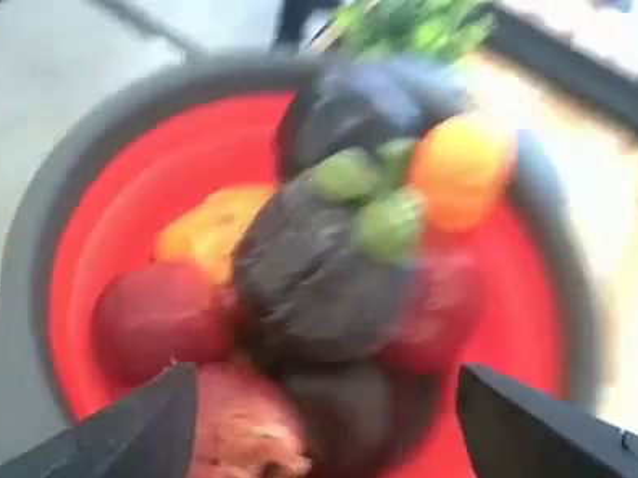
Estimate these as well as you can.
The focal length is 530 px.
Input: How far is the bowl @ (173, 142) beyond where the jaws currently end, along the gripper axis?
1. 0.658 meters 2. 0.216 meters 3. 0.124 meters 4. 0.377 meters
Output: 3
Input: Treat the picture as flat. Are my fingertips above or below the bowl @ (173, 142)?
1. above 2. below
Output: 2
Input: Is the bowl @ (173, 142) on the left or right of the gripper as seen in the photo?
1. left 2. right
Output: 1
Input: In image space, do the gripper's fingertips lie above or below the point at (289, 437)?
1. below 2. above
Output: 2
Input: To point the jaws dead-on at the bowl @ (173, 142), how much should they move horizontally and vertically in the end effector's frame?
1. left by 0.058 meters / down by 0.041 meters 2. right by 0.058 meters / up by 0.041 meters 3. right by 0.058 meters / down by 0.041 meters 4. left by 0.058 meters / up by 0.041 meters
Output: 4
